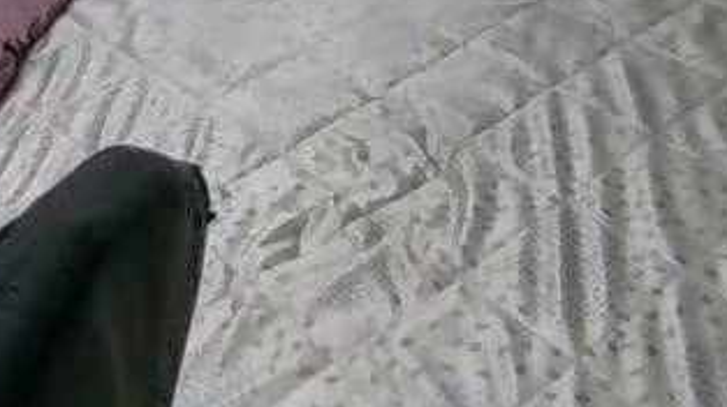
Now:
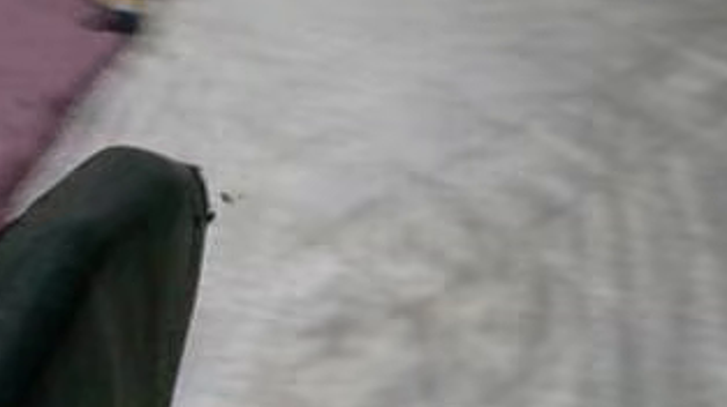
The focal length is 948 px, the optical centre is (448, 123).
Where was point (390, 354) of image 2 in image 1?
[350, 254]
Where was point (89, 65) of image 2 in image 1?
[42, 13]
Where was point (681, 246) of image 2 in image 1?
[617, 138]
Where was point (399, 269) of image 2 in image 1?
[352, 177]
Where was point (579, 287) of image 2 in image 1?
[523, 182]
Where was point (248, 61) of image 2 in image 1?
out of view
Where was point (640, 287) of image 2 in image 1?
[579, 178]
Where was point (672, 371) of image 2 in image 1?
[610, 248]
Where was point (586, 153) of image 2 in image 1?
[527, 62]
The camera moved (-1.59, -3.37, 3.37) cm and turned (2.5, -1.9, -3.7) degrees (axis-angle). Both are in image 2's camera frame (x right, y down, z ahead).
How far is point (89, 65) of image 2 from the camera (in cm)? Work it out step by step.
Match in image 1: (42, 13)
Lens distortion: small
Without the rotation = (42, 13) rotated by (-2.5, 1.9, 3.7) degrees = (87, 31)
Shift in y = 31 − 65 = -34 px
Pixels from centre = 31 − 123 = -92 px
Depth = (focal length × move down − pixels from centre × move ahead) / shift = (948 × (-3.37) − (-92) × 3.37) / (-34) = (-3194.76 − (-310.04)) / (-34) = -2884.72 / (-34) = 84.8 cm
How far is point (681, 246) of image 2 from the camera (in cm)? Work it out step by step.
Match in image 1: (617, 138)
Lens distortion: small
Without the rotation = (617, 138) rotated by (-2.5, 1.9, 3.7) degrees = (647, 192)
Shift in y = 192 − 246 = -54 px
Pixels from centre = 192 − 123 = 69 px
Depth = (focal length × move down − pixels from centre × move ahead) / shift = (948 × (-3.37) − 69 × 3.37) / (-54) = (-3194.76 − 232.53) / (-54) = -3427.29 / (-54) = 63.5 cm
